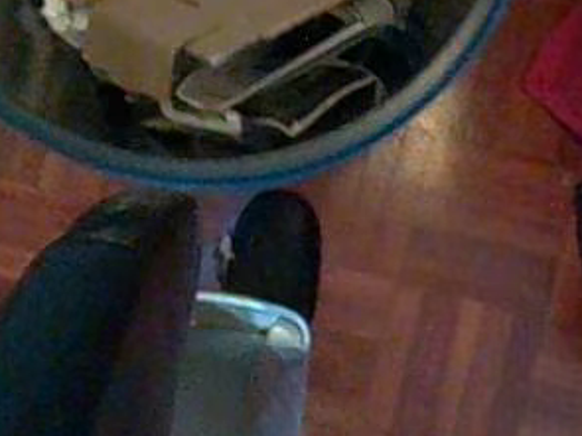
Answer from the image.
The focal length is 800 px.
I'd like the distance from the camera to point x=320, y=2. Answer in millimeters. Estimated at 403 mm.
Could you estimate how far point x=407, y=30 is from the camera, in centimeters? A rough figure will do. Close to 45 cm.
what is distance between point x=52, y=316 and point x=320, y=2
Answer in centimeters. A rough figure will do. Roughly 36 cm.
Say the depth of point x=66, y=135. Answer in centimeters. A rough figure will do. About 39 cm.
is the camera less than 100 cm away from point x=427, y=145 Yes.
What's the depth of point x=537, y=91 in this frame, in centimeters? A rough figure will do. That's 62 cm.
